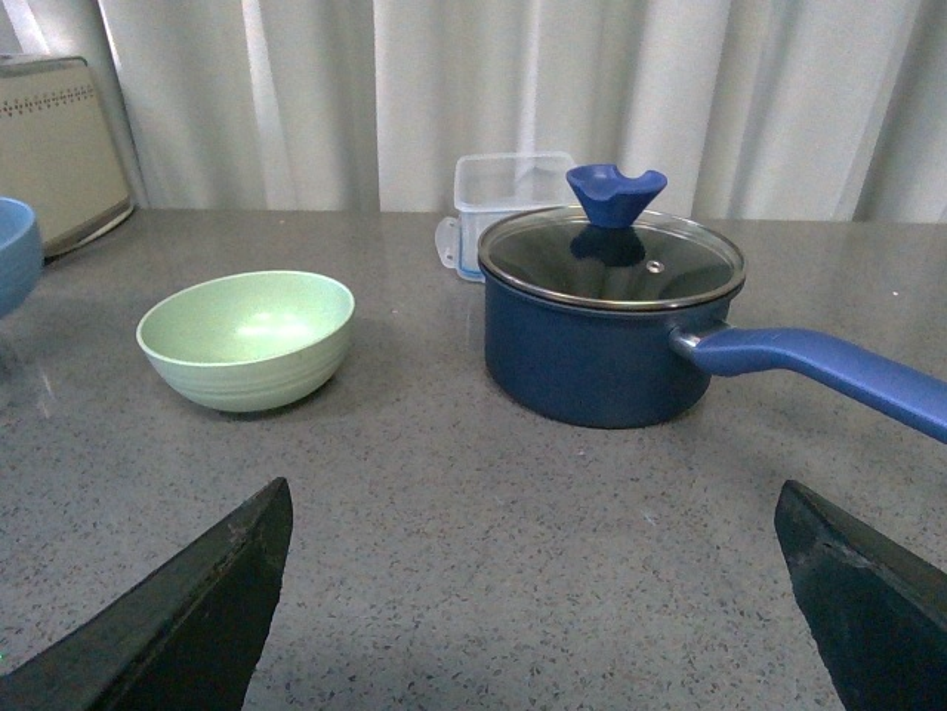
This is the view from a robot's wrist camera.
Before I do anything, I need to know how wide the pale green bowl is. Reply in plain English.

The pale green bowl is roughly 124 mm across.

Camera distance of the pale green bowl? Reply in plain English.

The depth of the pale green bowl is 431 mm.

